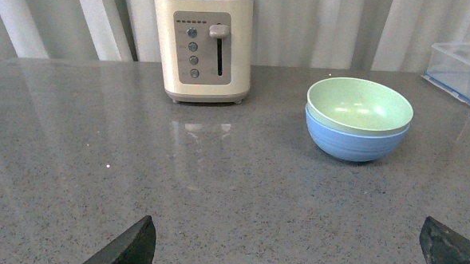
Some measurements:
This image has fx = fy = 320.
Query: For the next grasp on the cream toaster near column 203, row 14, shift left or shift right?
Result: Left, as far as I can tell.
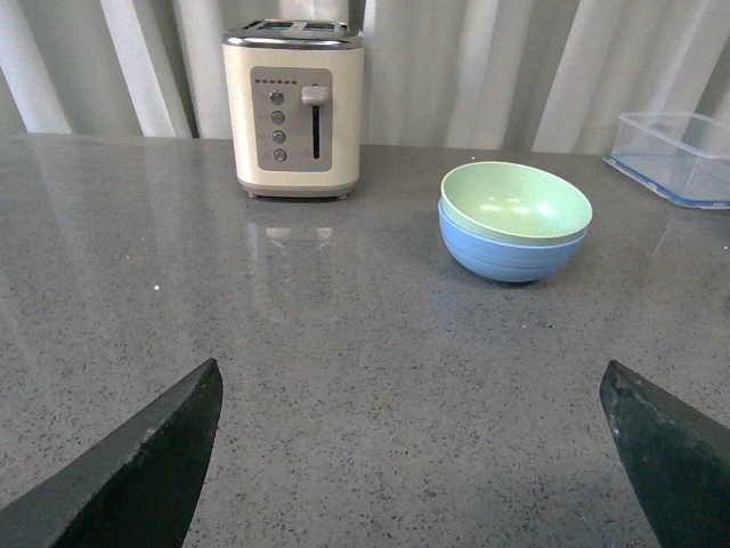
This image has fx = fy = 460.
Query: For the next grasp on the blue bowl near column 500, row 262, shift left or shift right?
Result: Right, as far as I can tell.
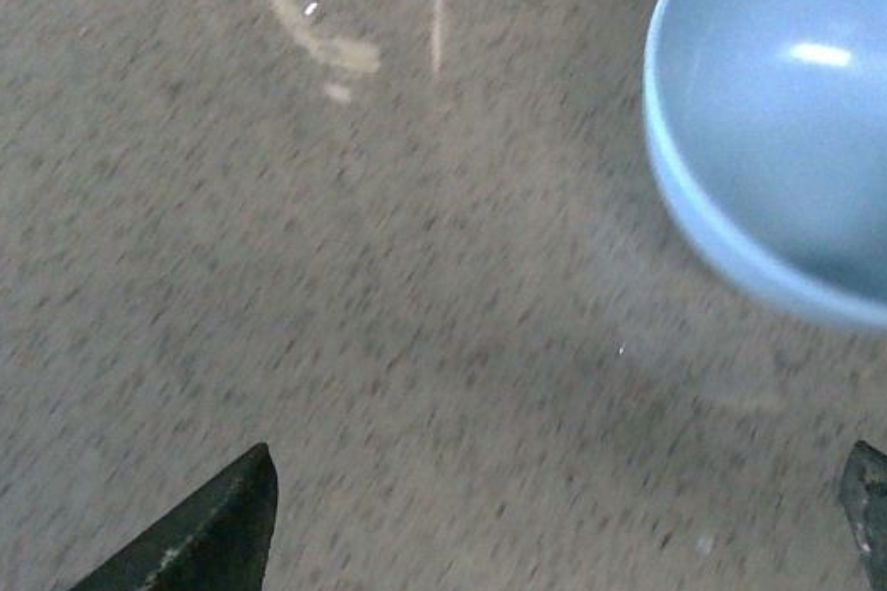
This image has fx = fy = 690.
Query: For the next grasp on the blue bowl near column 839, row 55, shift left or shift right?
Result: Right, as far as I can tell.
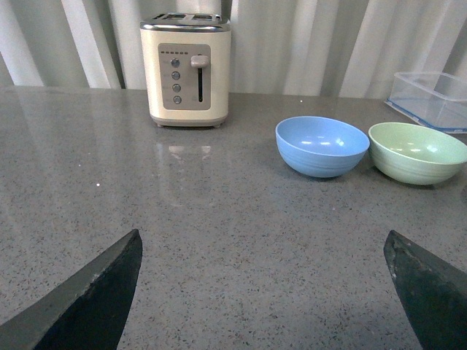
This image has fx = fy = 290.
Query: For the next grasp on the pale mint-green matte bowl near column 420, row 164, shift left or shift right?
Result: Right, as far as I can tell.
